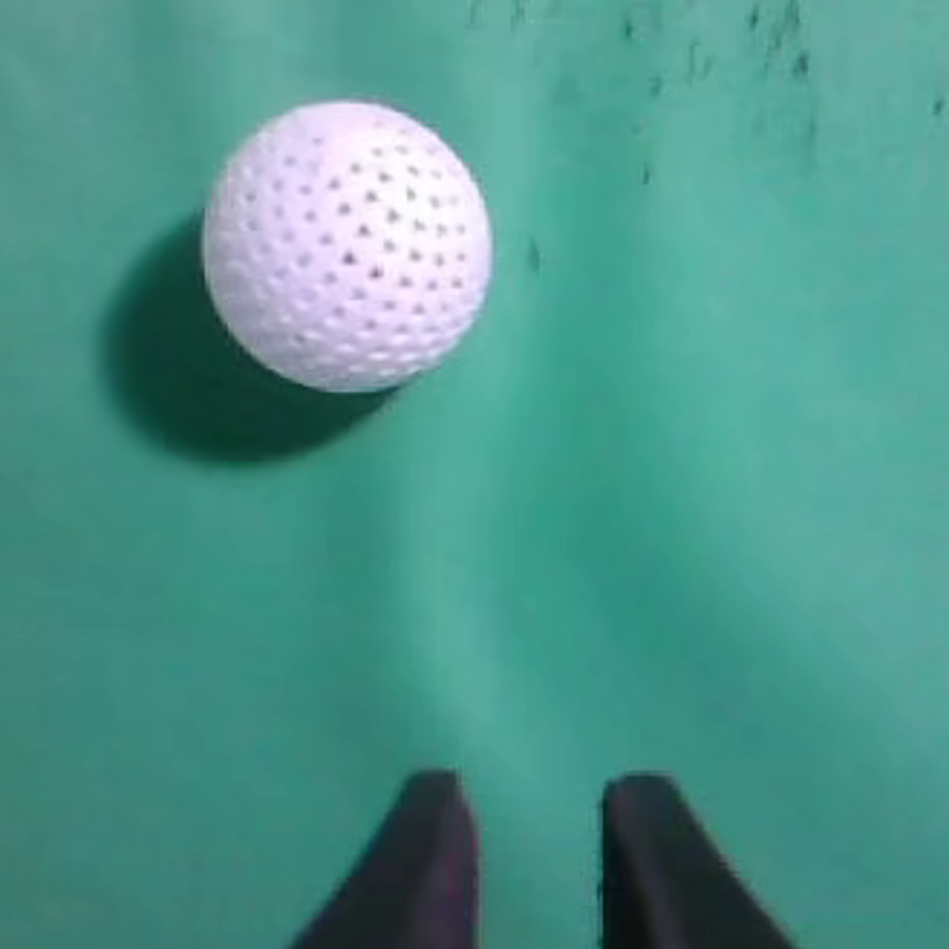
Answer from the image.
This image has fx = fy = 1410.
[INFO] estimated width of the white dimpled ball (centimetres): 4
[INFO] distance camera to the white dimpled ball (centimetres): 18
